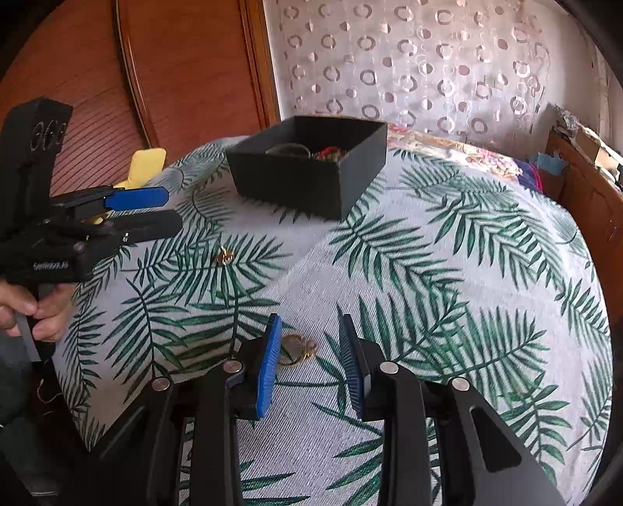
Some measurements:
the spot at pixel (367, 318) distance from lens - 140 millimetres
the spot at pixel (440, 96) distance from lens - 1325 millimetres
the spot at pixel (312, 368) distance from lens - 123 millimetres
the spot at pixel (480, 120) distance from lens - 1277 millimetres
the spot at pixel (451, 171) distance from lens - 252 millimetres
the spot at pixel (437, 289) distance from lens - 146 millimetres
